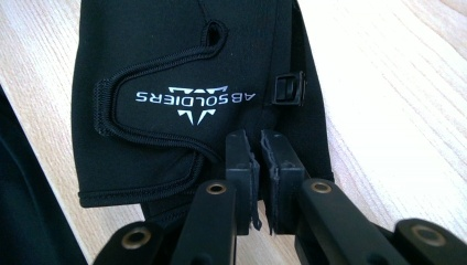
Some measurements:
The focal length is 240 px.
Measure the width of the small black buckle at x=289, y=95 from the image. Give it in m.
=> 0.010m
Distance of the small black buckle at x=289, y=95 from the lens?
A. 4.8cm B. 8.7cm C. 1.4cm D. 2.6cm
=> B.
